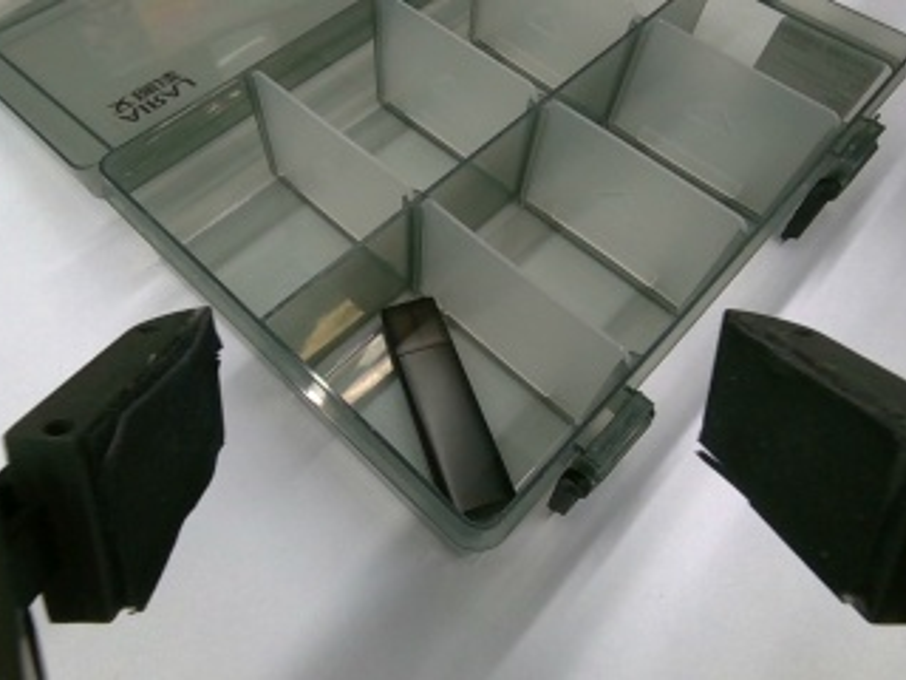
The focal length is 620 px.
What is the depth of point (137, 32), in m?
0.237
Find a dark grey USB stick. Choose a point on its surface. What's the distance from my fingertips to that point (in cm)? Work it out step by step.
Where the fingertips would meet: pixel (476, 350), depth ≈ 11.2 cm
Dark grey USB stick: pixel (468, 474), depth ≈ 15.1 cm
Forward = object depth - fingertip depth = 15.1 - 11.2 = 3.9 cm
Right of the fingertips ≈ 0.2 cm
Down from the fingertips ≈ 3.1 cm
Straight-line distance = sqrt(forward^2 + right^2 + down^2) = sqrt(3.9^2 + 0.2^2 + 3.1^2) = 5.0 cm
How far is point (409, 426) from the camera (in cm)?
16.4
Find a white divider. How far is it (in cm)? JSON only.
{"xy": [460, 94], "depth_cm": 18.8}
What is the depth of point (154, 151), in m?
0.163
